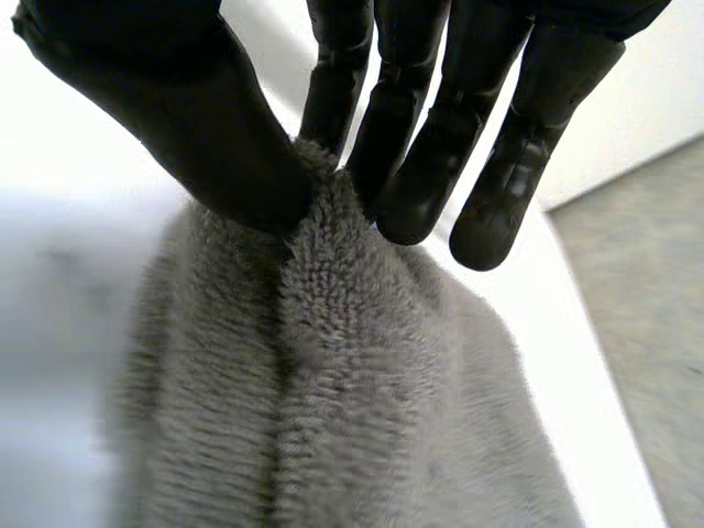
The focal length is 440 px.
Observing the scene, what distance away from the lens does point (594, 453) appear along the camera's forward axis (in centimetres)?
43.6

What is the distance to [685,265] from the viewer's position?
2.071ft

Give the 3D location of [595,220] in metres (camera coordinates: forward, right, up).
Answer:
(0.770, 0.442, 0.071)

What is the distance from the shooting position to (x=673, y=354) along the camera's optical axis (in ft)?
1.936

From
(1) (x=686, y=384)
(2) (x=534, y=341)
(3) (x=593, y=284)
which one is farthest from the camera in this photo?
(3) (x=593, y=284)

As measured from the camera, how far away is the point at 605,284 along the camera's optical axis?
2.305 ft

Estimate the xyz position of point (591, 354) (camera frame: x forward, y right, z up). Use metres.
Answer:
(0.599, 0.338, -0.131)

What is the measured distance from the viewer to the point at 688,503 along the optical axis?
51.1 cm

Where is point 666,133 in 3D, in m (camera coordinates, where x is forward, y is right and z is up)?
(0.697, 0.516, 0.206)

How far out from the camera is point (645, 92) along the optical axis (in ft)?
2.121

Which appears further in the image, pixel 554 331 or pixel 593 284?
pixel 593 284

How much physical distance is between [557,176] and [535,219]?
106mm

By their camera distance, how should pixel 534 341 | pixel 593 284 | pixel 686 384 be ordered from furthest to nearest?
pixel 593 284, pixel 686 384, pixel 534 341

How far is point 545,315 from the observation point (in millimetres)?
519

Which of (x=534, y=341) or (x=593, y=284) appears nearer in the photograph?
(x=534, y=341)

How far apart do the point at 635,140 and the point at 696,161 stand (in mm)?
99

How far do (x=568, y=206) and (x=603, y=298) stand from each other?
209 mm

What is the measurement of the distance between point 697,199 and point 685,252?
9.4 centimetres

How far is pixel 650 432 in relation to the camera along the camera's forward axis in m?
0.566

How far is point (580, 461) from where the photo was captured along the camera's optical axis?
0.397 metres

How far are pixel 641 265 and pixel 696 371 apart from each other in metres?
0.177

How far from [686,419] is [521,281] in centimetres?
29.5

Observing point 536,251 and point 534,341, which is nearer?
point 534,341
